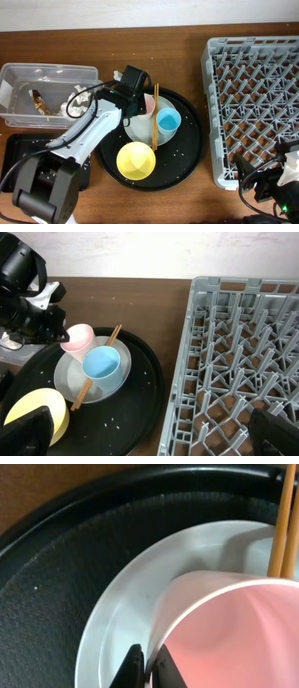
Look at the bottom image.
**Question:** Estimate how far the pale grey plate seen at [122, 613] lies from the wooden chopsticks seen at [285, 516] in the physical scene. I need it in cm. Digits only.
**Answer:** 11.3

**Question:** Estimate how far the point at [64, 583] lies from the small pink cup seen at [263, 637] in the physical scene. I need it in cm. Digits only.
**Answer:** 12.0

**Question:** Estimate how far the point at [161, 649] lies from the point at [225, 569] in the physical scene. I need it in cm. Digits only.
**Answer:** 10.4

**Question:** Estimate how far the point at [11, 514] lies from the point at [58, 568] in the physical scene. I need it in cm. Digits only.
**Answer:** 4.5

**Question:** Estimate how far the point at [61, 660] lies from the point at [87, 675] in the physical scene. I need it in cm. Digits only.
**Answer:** 1.9

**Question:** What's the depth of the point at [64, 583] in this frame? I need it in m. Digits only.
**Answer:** 0.166

